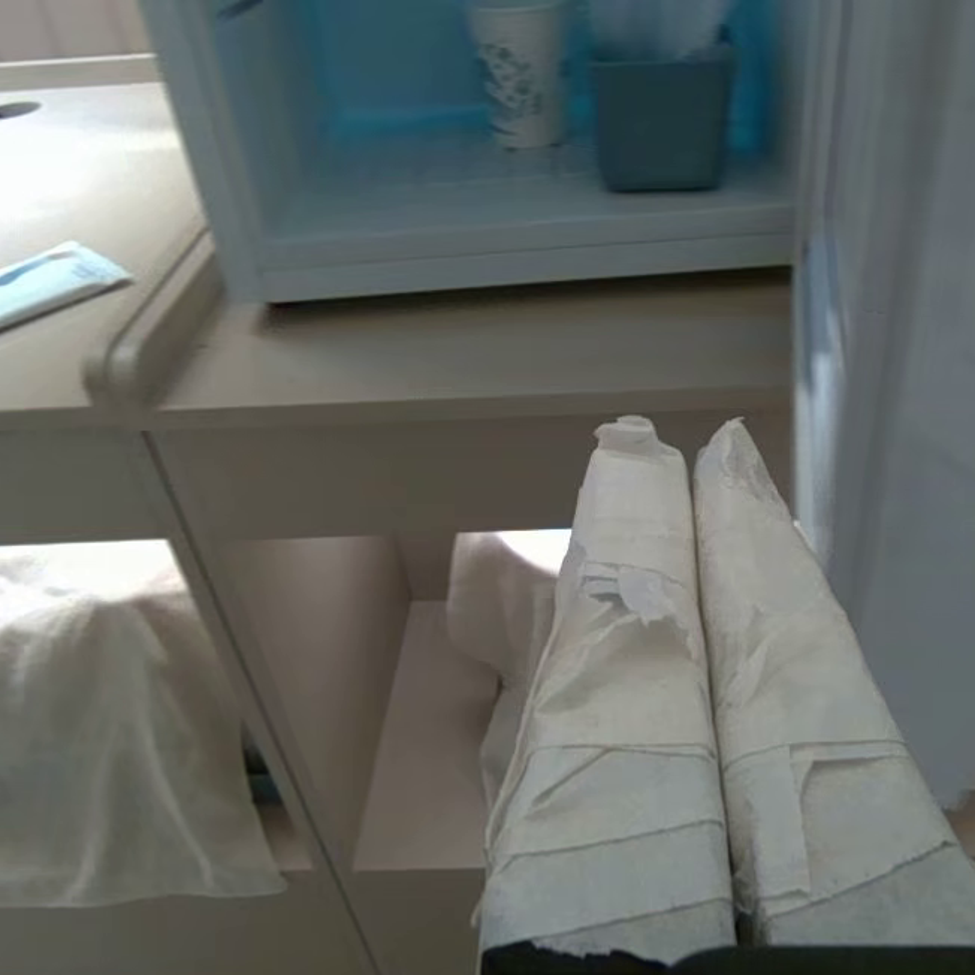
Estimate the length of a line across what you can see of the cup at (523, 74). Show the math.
Physical span ≈ 5.4 cm
Opposite edges: (482, 74), (564, 74)
Span in the image = 564 - 482 = 82 px
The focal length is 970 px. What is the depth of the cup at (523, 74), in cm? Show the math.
Depth = focal length * physical span / span in the image = 970 * 5.4 / 82 = 63.9 cm
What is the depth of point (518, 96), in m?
0.64
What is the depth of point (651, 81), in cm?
54.3
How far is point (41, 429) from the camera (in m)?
0.55
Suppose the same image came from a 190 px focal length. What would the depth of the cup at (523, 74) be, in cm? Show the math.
Depth = focal length * physical span / span in the image = 190 * 5.4 / 82 = 12.5 cm
